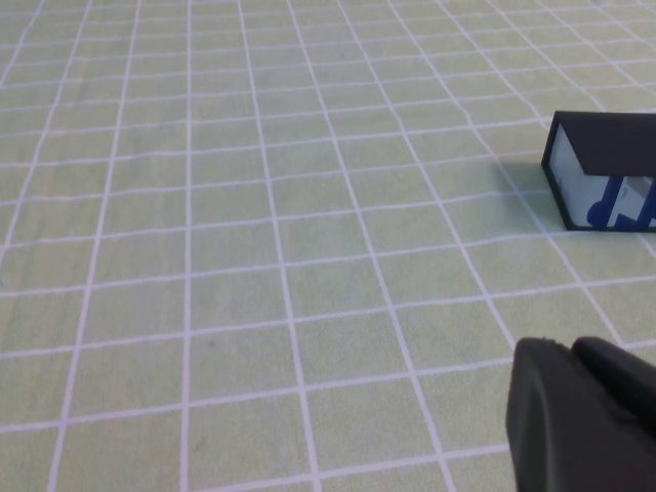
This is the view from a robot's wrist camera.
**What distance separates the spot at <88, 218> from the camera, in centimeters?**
35.6 cm

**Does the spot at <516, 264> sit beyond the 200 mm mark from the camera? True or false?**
true

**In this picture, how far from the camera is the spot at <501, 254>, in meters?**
0.327 m

